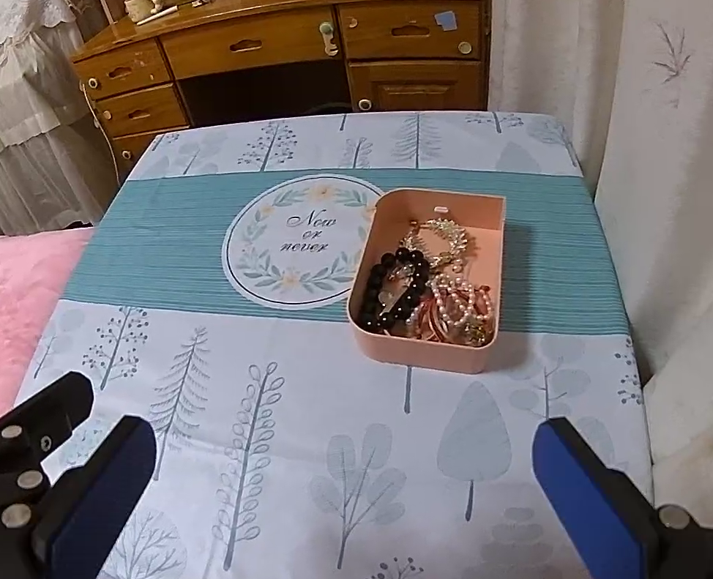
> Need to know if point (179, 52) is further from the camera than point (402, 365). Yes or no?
Yes
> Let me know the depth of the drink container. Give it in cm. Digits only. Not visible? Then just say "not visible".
not visible
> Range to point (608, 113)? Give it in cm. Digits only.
48.3
